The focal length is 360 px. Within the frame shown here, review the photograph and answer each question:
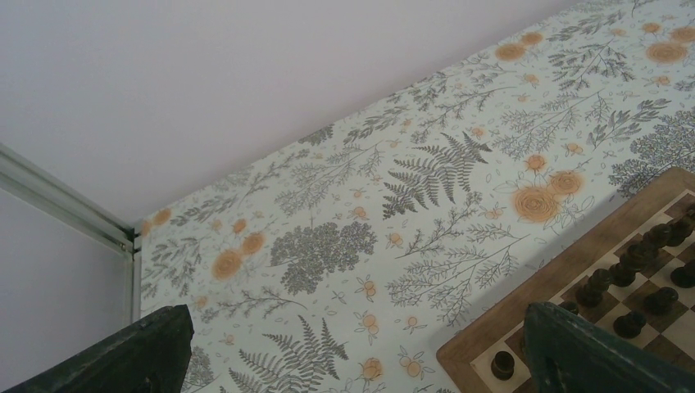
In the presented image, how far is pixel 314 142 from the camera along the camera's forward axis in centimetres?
52.5

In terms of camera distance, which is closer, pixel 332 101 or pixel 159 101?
pixel 159 101

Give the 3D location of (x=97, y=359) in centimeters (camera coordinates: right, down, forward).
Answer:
(-4.5, 2.9, 6.2)

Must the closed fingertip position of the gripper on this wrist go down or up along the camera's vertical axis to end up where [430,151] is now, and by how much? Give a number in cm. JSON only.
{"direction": "up", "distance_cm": 9.0}

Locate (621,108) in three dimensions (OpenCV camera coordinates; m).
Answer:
(0.319, -0.102, 0.411)

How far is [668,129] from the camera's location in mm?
379

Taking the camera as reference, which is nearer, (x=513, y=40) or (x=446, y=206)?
(x=446, y=206)

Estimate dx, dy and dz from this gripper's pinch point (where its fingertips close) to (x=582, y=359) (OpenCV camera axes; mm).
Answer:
(46, -1, -23)

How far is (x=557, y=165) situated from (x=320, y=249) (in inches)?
11.18

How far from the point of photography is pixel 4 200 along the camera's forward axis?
0.397m

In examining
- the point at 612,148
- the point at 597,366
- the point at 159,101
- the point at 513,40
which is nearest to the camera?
the point at 597,366

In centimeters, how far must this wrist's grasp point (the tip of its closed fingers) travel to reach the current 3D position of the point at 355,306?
28.2

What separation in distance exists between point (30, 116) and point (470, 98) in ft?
1.779

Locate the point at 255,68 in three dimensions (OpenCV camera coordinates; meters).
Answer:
(-0.122, -0.165, 0.460)

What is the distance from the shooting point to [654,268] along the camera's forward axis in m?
0.287

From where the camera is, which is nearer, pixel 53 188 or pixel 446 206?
pixel 446 206

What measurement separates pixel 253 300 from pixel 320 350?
0.103 m

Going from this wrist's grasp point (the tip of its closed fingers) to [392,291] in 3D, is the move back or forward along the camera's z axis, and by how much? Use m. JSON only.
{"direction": "forward", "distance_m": 0.268}

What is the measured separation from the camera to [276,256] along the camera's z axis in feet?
1.405

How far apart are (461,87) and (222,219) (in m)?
0.384

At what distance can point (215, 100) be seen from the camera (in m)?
0.469

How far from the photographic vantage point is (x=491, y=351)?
285mm

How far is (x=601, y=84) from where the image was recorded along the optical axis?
0.439 metres

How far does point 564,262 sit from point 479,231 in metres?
0.085

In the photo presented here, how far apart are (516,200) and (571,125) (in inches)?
4.94

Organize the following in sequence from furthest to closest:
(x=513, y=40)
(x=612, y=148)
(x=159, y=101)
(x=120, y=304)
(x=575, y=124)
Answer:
(x=513, y=40) > (x=120, y=304) > (x=159, y=101) > (x=575, y=124) > (x=612, y=148)

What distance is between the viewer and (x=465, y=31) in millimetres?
531
